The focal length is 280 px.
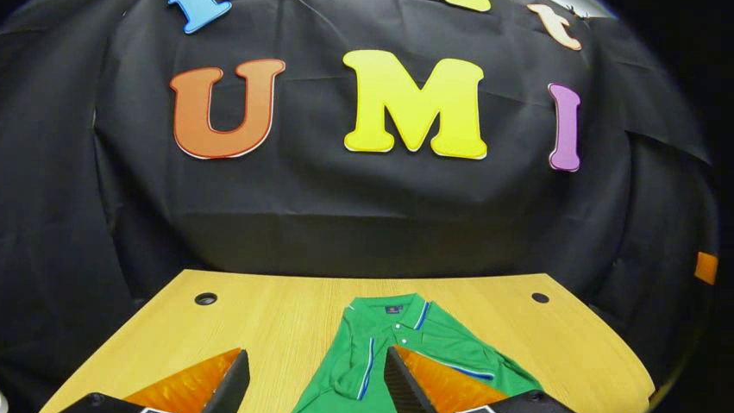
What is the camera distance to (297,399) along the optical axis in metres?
0.27

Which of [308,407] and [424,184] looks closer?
[308,407]

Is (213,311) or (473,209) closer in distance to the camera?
(213,311)

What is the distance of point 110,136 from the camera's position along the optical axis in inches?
19.00

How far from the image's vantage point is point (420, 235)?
661 mm

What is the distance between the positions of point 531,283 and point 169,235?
3.350 feet

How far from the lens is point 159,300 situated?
439 mm

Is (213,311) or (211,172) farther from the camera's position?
(211,172)

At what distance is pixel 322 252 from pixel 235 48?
66.5 centimetres

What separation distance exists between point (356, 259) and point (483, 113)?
1.740ft

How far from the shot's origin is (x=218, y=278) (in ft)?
1.92

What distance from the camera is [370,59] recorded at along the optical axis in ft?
1.94

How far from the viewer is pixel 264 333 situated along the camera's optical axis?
1.348 feet

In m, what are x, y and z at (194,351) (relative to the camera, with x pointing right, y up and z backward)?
(-0.275, -0.264, -0.325)

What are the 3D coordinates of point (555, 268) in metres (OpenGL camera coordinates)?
(0.646, -0.200, -0.751)

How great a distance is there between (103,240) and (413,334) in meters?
0.81

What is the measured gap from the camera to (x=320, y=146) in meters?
0.61
